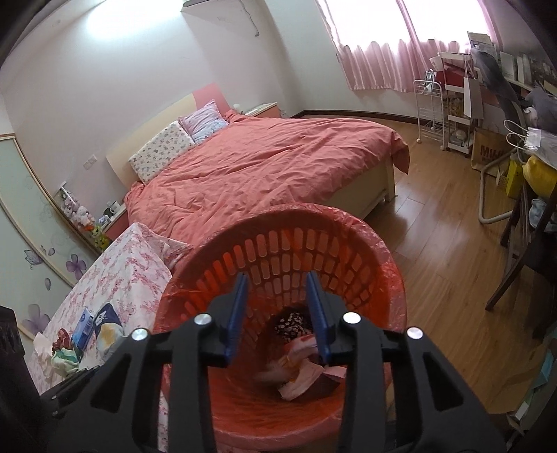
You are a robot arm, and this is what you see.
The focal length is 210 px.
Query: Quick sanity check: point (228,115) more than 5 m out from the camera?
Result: No.
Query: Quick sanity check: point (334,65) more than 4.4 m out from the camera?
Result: No.
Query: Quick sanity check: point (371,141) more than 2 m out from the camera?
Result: No.
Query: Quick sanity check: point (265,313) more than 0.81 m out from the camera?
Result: No.
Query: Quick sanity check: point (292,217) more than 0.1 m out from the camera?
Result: Yes.
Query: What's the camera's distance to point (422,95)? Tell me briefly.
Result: Close to 1.37 m.
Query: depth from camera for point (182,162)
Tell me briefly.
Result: Estimated at 1.74 m.
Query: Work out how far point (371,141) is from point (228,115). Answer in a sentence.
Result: My estimate is 1.88 m.
